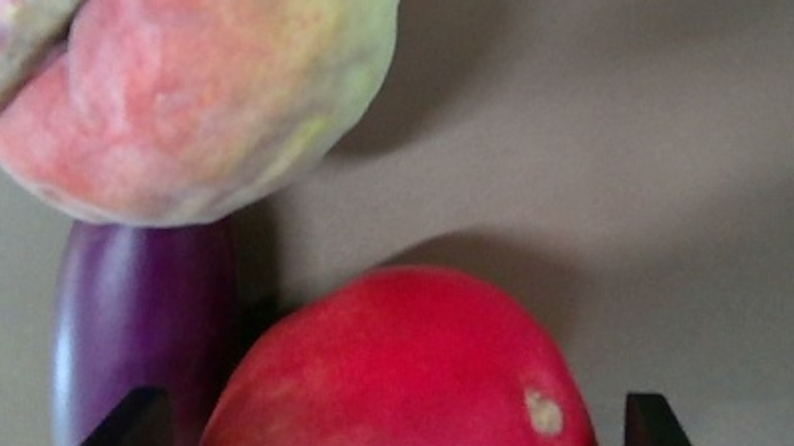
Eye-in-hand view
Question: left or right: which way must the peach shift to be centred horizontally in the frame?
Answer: right

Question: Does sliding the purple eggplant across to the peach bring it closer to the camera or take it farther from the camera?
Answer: closer

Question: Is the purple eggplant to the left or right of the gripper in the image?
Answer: left

